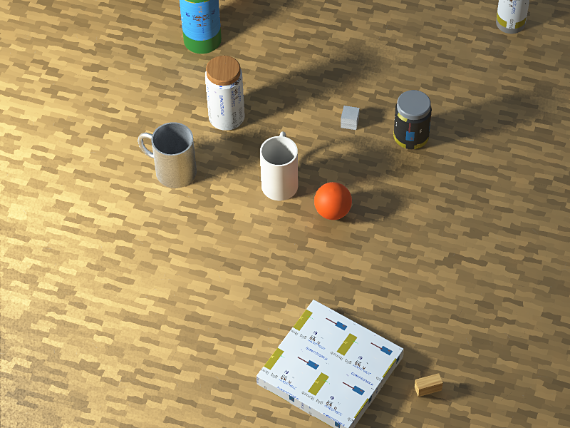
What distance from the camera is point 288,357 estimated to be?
271.5 centimetres

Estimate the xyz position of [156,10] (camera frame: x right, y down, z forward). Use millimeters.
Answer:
(-262, -414, 3212)

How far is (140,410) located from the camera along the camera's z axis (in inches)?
106.12

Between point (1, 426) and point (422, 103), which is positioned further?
point (422, 103)

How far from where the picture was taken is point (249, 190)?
295.3 cm

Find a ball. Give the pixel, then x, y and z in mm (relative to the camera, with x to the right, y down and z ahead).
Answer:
[333,200], at (87, -24, 2860)

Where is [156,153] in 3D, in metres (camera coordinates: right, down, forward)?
(-0.236, -0.110, 2.892)

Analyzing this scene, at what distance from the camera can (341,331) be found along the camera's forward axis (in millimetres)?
2743

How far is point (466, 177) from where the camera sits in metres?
2.963

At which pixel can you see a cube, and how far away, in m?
(350, 118), 3.008 m

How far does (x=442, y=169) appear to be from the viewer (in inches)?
117.08

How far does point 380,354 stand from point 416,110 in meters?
0.486

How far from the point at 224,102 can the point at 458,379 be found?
2.251 ft

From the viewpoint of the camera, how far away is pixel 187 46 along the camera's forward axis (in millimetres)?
3149

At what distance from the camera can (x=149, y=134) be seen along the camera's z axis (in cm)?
291.9

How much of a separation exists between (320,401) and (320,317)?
166 mm

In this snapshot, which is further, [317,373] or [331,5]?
[331,5]

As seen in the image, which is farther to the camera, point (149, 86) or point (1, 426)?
point (149, 86)

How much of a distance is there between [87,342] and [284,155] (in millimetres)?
505
